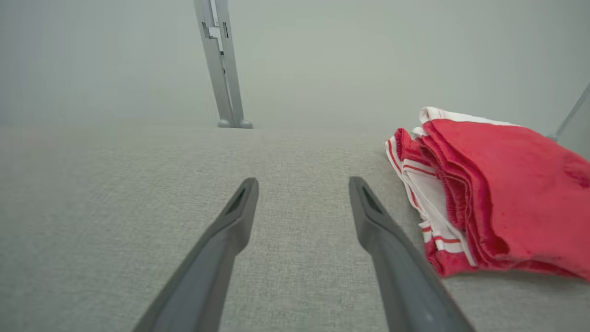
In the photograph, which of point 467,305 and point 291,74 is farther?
point 291,74

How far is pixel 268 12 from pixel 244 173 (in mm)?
452

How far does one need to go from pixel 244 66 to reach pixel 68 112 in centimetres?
67.2

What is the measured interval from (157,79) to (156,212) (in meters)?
0.591

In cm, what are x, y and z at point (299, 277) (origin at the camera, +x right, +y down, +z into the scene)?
(0.4, 8.8, 17.7)

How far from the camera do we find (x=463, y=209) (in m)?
0.184

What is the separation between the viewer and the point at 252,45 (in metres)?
0.583

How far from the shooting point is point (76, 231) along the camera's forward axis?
208mm

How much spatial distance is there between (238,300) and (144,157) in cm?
24.4

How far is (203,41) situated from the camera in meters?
0.588

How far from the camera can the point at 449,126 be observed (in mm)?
216

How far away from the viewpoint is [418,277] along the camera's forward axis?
0.061 metres

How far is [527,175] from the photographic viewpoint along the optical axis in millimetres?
179

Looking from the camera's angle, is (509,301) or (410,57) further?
(410,57)

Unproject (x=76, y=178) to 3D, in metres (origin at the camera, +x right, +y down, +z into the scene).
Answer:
(-0.269, 0.016, 0.271)

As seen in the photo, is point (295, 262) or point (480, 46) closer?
point (295, 262)

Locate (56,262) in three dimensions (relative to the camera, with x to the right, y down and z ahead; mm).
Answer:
(-203, 82, 183)

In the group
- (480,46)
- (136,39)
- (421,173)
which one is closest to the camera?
(421,173)

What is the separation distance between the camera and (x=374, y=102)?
0.637m

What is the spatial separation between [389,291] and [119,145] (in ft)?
1.324

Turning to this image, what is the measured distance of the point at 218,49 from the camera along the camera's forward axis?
1.962ft

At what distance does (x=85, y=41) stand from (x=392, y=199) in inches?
34.54

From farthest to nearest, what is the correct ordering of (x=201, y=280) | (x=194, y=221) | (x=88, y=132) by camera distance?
(x=88, y=132) → (x=194, y=221) → (x=201, y=280)
